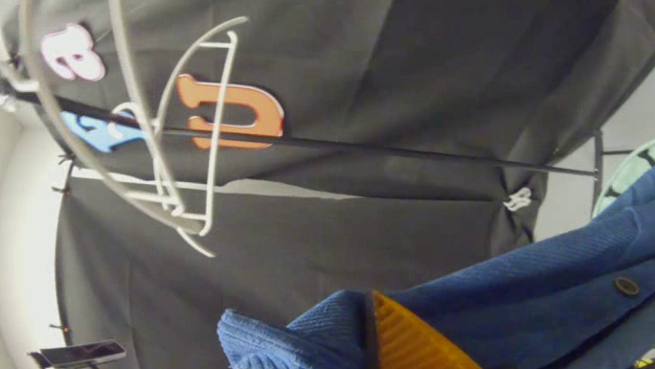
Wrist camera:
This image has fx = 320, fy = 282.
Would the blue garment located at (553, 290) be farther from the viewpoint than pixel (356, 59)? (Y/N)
N
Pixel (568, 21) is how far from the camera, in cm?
50
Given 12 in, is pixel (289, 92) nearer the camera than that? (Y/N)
N
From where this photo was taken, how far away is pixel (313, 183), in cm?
104
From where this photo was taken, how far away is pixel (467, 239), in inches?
48
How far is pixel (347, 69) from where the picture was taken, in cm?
66
